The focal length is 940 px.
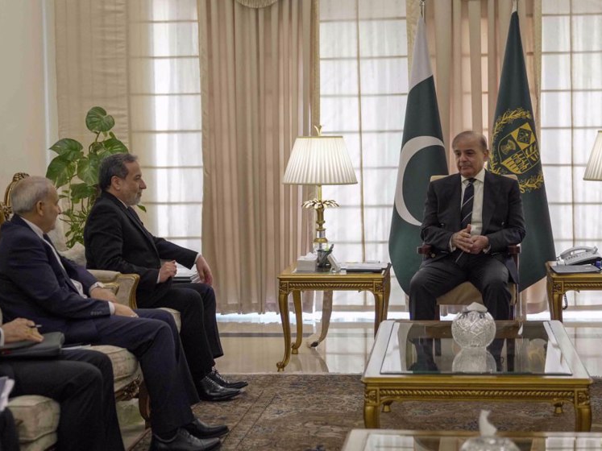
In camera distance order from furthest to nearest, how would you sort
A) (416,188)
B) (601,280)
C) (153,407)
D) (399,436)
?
(416,188) → (601,280) → (153,407) → (399,436)

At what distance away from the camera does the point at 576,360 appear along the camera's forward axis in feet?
13.5

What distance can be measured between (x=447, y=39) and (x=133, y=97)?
8.11 ft

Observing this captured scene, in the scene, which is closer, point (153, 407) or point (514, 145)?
point (153, 407)

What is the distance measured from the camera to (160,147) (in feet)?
24.5

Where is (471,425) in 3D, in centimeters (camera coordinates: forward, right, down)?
(468, 84, 99)

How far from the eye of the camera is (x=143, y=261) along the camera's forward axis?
5.30 m

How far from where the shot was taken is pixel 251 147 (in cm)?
730

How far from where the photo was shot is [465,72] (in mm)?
7232

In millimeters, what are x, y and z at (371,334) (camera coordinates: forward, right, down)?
(6927, 514, 801)

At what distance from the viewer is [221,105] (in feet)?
24.0

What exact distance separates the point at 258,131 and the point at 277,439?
10.8ft

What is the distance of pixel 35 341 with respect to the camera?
12.4ft

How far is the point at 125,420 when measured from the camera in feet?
16.5

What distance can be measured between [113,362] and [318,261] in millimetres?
2156

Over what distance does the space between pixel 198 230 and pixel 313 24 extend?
1.85m

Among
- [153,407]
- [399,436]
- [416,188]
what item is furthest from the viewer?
[416,188]

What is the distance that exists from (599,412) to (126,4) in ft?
15.2

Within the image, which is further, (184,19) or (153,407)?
(184,19)

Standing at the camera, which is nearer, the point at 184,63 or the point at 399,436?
the point at 399,436

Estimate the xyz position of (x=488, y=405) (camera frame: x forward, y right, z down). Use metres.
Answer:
(5.03, 1.00, 0.96)

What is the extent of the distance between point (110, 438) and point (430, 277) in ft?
8.51

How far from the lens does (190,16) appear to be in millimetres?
7350
